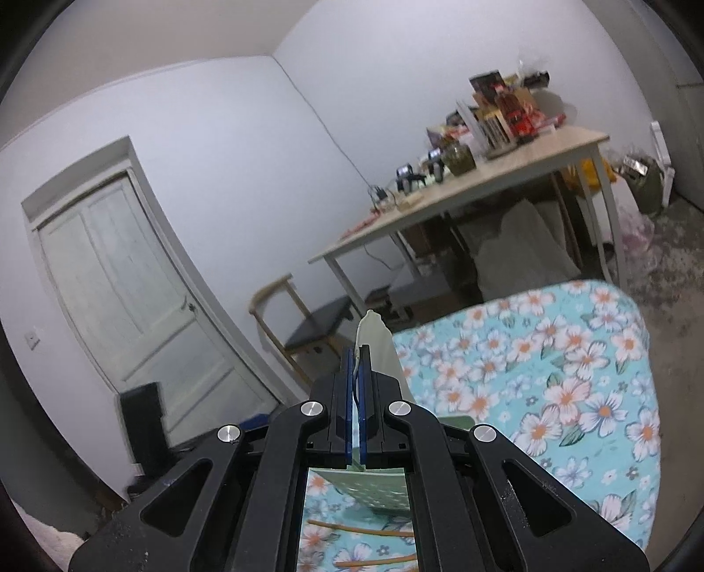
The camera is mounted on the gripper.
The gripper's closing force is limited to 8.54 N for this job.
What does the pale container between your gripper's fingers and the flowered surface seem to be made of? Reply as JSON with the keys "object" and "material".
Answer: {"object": "pale green container", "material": "plastic"}
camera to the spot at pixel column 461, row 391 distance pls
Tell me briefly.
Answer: About 15.7 inches from the camera.
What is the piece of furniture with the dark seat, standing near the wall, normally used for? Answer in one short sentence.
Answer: It is normally used for sitting on.
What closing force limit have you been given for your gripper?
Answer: 8.54 N
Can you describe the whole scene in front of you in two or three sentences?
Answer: My black gripper is over a surface with a blue floral covering, where a pale green container and a pair of thin wooden sticks are lying. Behind it are a wooden chair and a long table with a pile of assorted items on top, set against white walls. A closed, light-coloured door is on the left, and the view looks tilted.
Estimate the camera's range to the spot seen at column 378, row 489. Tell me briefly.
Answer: 8.8 inches or so.
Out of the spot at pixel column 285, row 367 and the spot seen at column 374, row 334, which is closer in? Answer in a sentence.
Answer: That's the spot seen at column 374, row 334.
